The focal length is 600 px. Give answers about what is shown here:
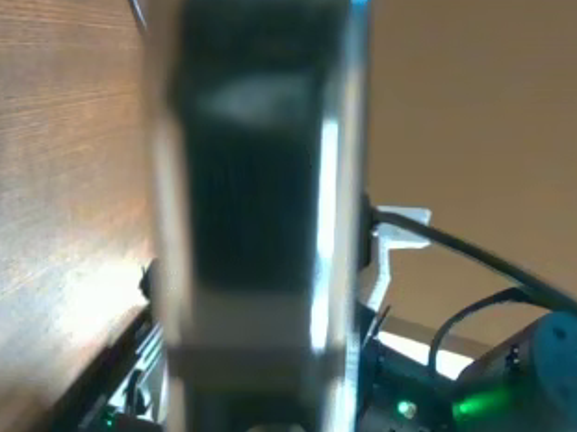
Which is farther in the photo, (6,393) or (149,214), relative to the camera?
(149,214)

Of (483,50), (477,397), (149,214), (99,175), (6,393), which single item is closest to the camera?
(477,397)

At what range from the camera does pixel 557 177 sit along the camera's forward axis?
2.843 ft

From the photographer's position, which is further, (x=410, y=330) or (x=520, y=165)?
(x=410, y=330)

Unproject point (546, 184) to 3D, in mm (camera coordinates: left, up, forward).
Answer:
(-373, 45, 872)

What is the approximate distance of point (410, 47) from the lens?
2.814 feet

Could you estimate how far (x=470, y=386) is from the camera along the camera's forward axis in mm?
286

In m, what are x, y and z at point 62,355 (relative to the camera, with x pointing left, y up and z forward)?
(0.167, -0.103, 0.439)

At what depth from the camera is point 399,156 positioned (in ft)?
2.962

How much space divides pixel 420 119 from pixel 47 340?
2.082ft

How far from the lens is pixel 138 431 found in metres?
0.471

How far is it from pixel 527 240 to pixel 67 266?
0.704 meters

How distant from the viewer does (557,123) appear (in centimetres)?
84.8

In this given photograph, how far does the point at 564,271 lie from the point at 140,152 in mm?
684

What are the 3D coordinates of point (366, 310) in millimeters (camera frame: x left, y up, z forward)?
(-38, -46, 293)

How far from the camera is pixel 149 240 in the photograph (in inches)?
22.74

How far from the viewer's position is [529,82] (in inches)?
33.12

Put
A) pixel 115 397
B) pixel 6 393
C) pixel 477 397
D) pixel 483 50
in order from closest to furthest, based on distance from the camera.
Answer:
pixel 477 397 < pixel 6 393 < pixel 115 397 < pixel 483 50

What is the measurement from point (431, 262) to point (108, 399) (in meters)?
0.596

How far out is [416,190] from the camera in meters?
0.913

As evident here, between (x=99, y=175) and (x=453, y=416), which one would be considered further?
(x=99, y=175)

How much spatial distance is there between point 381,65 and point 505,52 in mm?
171

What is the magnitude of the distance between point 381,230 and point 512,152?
0.626 meters
